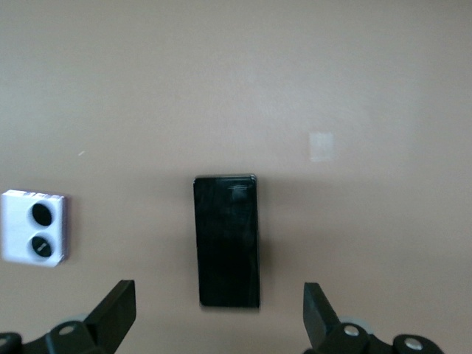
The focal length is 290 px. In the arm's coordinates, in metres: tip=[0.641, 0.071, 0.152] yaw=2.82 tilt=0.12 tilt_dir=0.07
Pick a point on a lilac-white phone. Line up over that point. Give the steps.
Lilac-white phone: at (34, 236)
Where the gripper would land: (245, 217)
Offset right in the picture ≈ -0.255 m
Offset up in the picture ≈ -0.024 m
Picture right, in the arm's axes = (cos(yaw), sin(yaw)) = (cos(2.82), sin(2.82)) = (-0.949, 0.316)
Picture up, in the arm's axes = (-sin(yaw), cos(yaw)) = (-0.316, -0.949)
Move = offset right × picture right + offset up × picture up = -0.255 × (-0.949, 0.316) + (-0.024) × (-0.316, -0.949) = (0.250, -0.058) m
Goal = tip + move = (0.641, 0.071) + (0.250, -0.058) = (0.891, 0.013) m
Distance to move = √(0.250² + (-0.058)²) = 0.257 m
Lined up before moving (within 0.02 m)? 0.257 ≥ 0.02, so no
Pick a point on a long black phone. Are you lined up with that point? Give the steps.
Long black phone: at (227, 239)
Where the gripper would land: (245, 217)
Offset right in the picture ≈ -0.020 m
Offset up in the picture ≈ -0.025 m
Picture right, in the arm's axes = (cos(yaw), sin(yaw)) = (cos(2.82), sin(2.82)) = (-0.949, 0.316)
Picture up, in the arm's axes = (-sin(yaw), cos(yaw)) = (-0.316, -0.949)
Move = offset right × picture right + offset up × picture up = -0.020 × (-0.949, 0.316) + (-0.025) × (-0.316, -0.949) = (0.027, 0.017) m
Goal = tip + move = (0.641, 0.071) + (0.027, 0.017) = (0.668, 0.088) m
Distance to move = √(0.027² + 0.017²) = 0.032 m
Lined up (within 0.02 m)? 0.032 ≥ 0.02, so no
